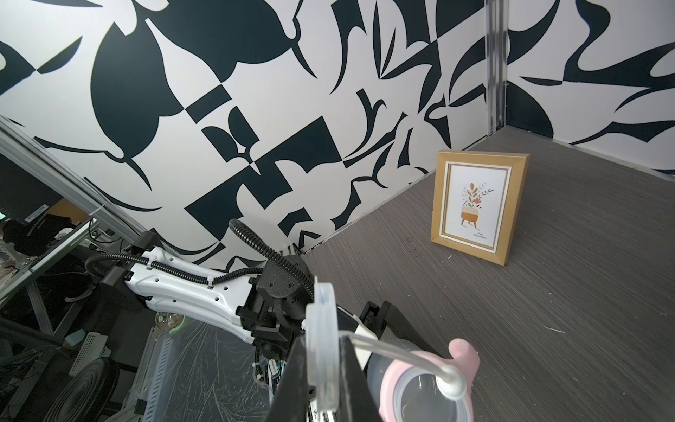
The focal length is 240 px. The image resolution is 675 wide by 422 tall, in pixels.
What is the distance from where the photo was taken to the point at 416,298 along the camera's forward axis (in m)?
0.490

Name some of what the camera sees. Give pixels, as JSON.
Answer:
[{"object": "straw", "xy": [398, 352]}]

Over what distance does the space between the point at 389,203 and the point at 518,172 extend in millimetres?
349

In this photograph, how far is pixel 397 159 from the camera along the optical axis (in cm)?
72.2

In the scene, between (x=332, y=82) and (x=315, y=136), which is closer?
(x=332, y=82)

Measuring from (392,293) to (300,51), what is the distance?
531 mm

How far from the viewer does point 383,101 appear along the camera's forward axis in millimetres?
616

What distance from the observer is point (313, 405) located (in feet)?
0.482

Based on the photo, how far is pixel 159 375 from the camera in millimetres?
670

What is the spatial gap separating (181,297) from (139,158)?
35.1 cm

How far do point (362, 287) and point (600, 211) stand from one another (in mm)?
471

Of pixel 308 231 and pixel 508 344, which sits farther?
pixel 308 231

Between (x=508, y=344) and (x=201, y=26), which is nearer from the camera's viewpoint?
(x=508, y=344)

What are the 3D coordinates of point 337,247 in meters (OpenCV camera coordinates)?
(0.036, 0.094, 0.691)

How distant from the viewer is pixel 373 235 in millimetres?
655

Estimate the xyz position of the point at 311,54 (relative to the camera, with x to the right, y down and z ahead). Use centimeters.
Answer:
(-2.9, -32.4, 51.8)

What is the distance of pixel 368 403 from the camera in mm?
63

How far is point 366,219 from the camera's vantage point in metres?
0.711
